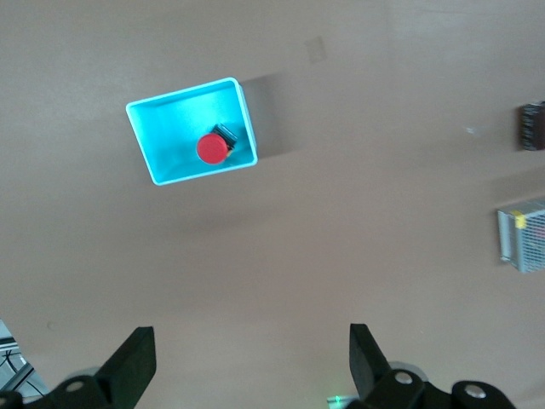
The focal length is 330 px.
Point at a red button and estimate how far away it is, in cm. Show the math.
Pixel: (213, 149)
Edges: (201, 138), (223, 160)
Size in pixels = √((223 - 201)² + (160 - 138)²) = 31 px
Real size ≈ 3.9 cm
Distance from the camera = focal length · real size / size in pixels = 330 · 3.9 / 31 = 41.5 cm
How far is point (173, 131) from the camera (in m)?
0.483
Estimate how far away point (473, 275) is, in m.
0.553
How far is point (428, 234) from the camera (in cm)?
52.8
